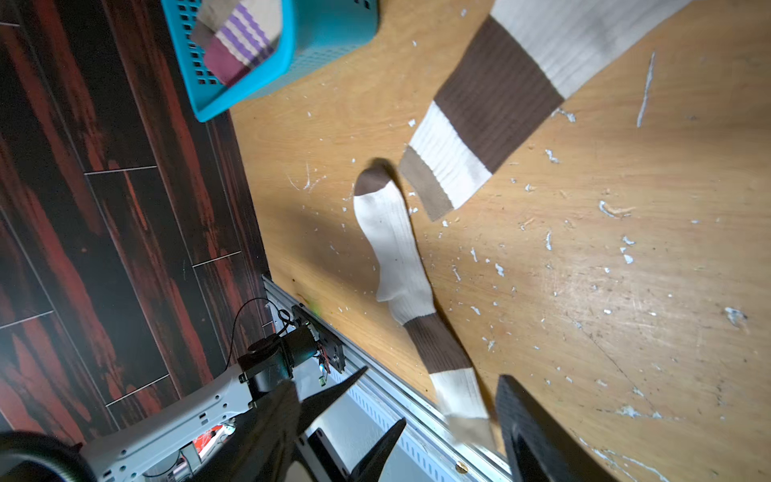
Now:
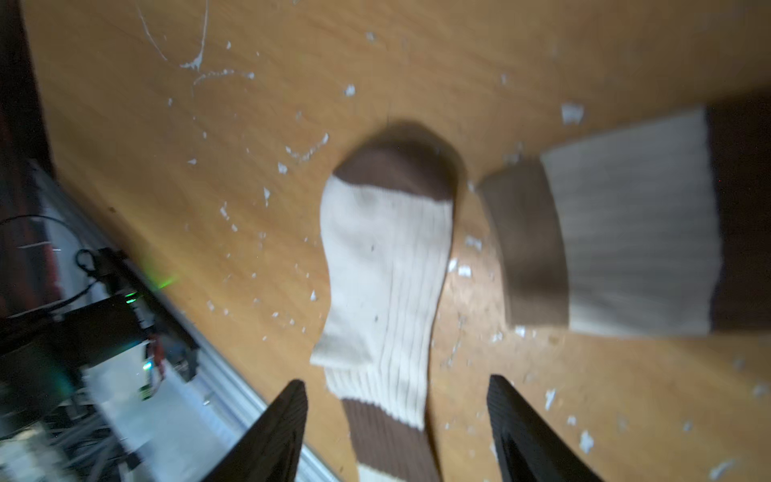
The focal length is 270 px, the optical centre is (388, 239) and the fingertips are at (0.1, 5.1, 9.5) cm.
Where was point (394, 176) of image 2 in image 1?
[371, 182]
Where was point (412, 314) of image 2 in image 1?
[406, 245]
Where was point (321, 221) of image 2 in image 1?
[357, 220]
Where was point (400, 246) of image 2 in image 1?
[388, 213]
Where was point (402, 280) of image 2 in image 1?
[396, 230]
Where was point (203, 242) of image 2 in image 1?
[328, 271]
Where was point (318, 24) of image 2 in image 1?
[337, 143]
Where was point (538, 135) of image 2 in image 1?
[407, 137]
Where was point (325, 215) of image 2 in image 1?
[357, 216]
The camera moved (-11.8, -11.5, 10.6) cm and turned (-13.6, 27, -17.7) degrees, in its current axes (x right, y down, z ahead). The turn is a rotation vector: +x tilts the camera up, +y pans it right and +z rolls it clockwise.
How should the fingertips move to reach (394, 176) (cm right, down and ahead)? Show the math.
Same point in image 1: (371, 182)
Lens distortion: small
Without the rotation = (371, 182) rotated by (13.6, -27, 17.7) degrees = (258, 70)
Shift in x = 258 - 394 = -136 px
Pixels from centre = 258 - 388 = -130 px
Depth = (focal length * move right - pixels from centre * move ahead) / shift = (270 * (-11.8) - (-130) * 10.6) / (-136) = (-3186 - (-1378)) / (-136) = -1808 / (-136) = 13.3 cm
Right of the camera ~ 0.3 cm
Down from the camera ~ -2.9 cm
From the fingertips = (right, down, depth) - fingertips = (0.3, -2.9, 13.3) - (0.1, 5.1, 9.5) = (0.2, -8.0, 3.8) cm
Between the fingers? no
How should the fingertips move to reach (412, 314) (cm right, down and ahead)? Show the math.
Same point in image 1: (406, 245)
Lens distortion: small
Without the rotation = (406, 245) rotated by (13.6, -27, 17.7) degrees = (281, 162)
Shift in y = 162 - 314 = -152 px
Pixels from centre = 162 - 239 = -77 px
Depth = (focal length * move down - pixels from centre * move ahead) / shift = (270 * (-11.5) - (-77) * 10.6) / (-152) = (-3105 - (-816.2)) / (-152) = -2288.8 / (-152) = 15.1 cm
Right of the camera ~ 1.3 cm
Down from the camera ~ 3.9 cm
From the fingertips = (right, down, depth) - fingertips = (1.3, 3.9, 15.1) - (0.1, 5.1, 9.5) = (1.2, -1.2, 5.6) cm
Between the fingers? no
